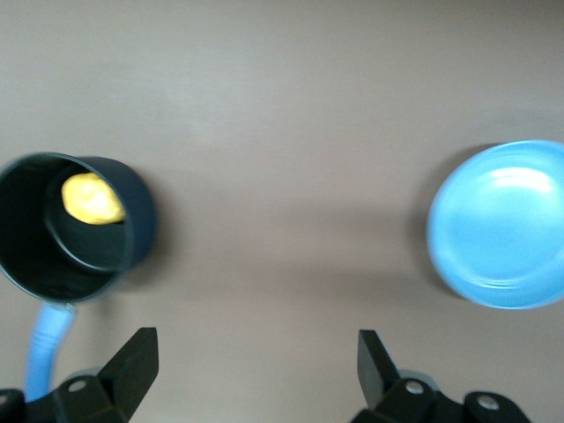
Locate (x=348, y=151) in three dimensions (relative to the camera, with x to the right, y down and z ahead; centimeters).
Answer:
(7.8, -7.5, 41.5)

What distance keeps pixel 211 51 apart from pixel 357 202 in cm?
25.5

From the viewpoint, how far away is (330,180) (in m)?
0.423

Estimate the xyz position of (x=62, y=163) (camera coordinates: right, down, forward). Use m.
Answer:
(-0.269, -0.060, 0.410)

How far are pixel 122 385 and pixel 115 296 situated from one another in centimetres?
40.5

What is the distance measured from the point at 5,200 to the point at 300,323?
382 millimetres

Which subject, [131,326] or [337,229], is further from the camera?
[131,326]

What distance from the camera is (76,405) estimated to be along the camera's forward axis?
9.7cm

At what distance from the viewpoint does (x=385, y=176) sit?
0.417 meters

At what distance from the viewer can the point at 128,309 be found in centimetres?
47.7

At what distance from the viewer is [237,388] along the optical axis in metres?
0.484

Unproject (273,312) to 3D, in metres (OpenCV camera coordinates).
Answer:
(-0.014, 0.134, 0.460)

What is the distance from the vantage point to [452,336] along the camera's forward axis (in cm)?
44.4

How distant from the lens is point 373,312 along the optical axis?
44.8 centimetres

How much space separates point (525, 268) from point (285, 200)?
307 millimetres

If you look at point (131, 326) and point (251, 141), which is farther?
point (131, 326)

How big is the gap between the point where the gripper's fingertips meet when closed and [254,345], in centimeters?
33.2

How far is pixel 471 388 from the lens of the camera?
455mm

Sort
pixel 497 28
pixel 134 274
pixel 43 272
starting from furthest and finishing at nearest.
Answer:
pixel 134 274 → pixel 43 272 → pixel 497 28

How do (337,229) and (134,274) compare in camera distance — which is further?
(134,274)

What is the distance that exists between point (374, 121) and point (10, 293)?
0.556m

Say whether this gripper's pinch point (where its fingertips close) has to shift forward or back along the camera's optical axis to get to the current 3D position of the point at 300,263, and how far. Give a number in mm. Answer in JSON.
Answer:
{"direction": "forward", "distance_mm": 281}

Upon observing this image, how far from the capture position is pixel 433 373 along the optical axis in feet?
1.495

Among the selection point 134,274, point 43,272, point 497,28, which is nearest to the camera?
point 497,28

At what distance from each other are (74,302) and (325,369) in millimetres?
327

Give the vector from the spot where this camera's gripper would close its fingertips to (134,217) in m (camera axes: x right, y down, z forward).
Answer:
(-0.160, -0.055, 0.224)

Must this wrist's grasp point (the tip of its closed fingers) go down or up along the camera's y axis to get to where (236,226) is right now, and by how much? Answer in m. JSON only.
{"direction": "up", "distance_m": 0.042}
